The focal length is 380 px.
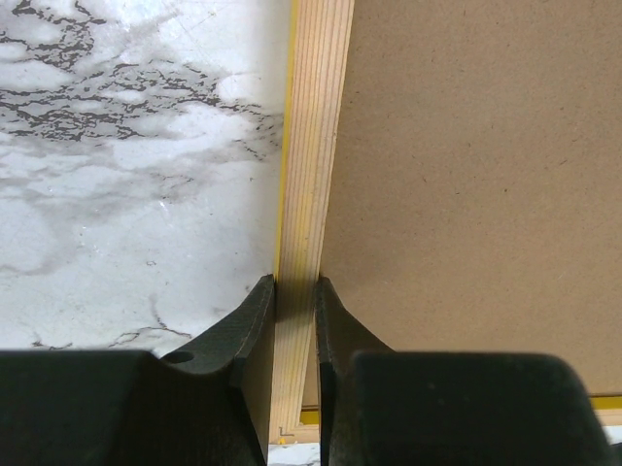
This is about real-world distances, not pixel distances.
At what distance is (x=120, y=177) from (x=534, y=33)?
141mm

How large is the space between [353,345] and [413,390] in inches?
1.99

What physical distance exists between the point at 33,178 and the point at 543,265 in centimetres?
19.7

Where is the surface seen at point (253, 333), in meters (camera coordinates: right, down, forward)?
(-0.014, 0.022, 0.089)

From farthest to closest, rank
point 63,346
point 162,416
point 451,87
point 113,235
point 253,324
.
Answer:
1. point 63,346
2. point 113,235
3. point 451,87
4. point 253,324
5. point 162,416

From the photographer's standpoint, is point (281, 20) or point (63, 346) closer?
point (281, 20)

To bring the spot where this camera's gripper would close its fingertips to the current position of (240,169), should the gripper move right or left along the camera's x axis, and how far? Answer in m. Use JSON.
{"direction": "left", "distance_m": 0.019}

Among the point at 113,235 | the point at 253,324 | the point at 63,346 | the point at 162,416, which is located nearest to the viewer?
the point at 162,416

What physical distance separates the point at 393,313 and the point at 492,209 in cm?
5.8

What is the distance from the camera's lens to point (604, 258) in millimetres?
162

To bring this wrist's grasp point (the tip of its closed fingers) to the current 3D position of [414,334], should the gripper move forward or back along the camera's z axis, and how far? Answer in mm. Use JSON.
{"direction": "forward", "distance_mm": 22}

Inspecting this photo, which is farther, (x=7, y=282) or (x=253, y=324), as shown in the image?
(x=7, y=282)

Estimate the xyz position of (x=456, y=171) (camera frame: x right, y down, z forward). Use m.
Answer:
(0.050, -0.023, 0.133)

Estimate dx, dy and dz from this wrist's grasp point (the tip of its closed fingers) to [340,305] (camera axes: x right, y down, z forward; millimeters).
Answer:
(14, 1, -38)

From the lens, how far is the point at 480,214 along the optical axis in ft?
0.470

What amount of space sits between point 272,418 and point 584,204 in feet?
0.527

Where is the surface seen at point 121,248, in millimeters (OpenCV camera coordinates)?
(-73, 4, 144)

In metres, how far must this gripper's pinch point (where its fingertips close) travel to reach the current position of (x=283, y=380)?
0.046

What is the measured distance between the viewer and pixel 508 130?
0.128 m

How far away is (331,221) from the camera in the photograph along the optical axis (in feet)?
0.453

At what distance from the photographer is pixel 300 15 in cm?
10.0

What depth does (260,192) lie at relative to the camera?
14.0 centimetres

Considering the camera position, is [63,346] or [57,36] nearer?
[57,36]

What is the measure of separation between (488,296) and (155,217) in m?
0.140

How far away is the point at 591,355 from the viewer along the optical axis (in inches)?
7.59

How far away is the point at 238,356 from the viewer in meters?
0.073

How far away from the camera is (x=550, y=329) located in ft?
0.589
